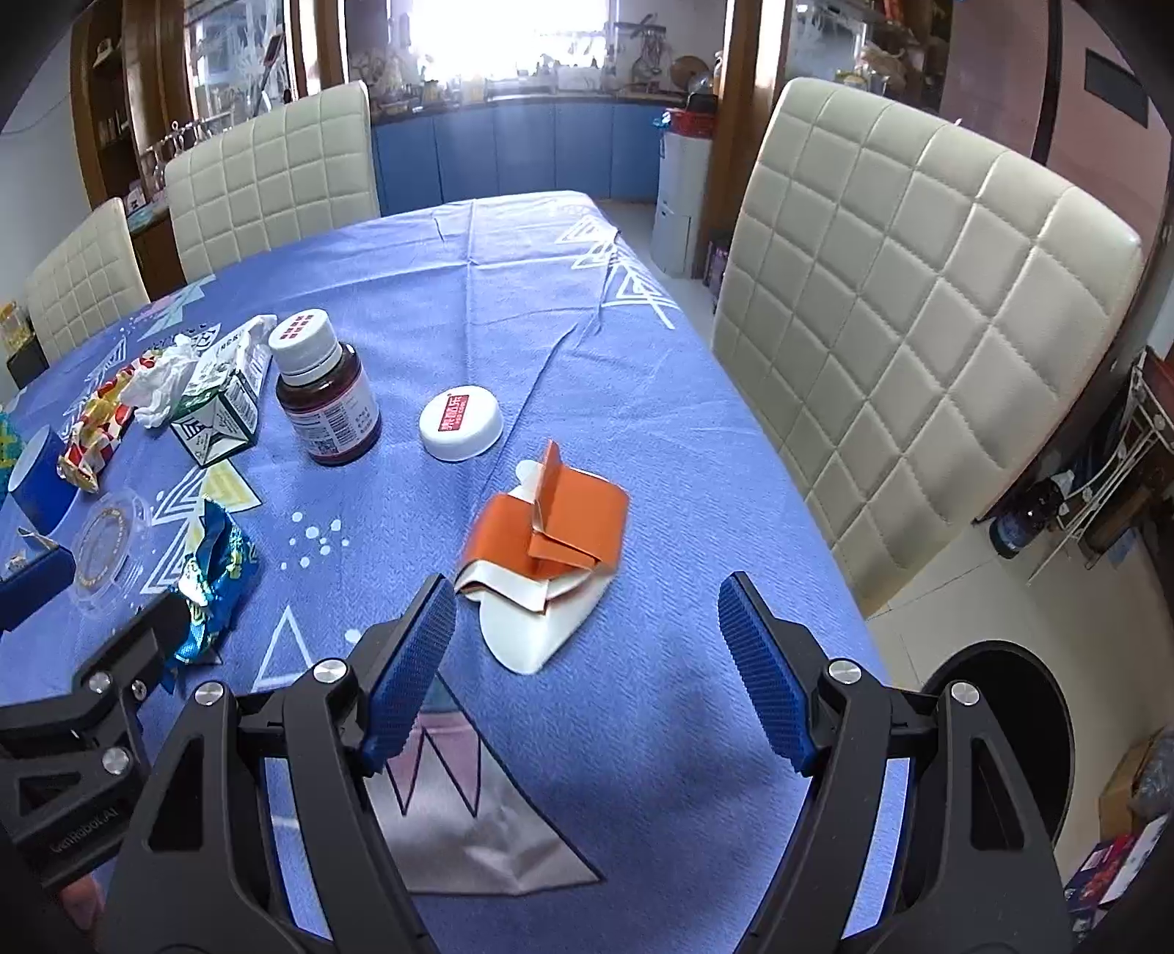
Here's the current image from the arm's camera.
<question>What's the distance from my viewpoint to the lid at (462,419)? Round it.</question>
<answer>Roughly 20 centimeters.</answer>
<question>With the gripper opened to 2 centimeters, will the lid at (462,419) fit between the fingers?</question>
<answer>nope</answer>
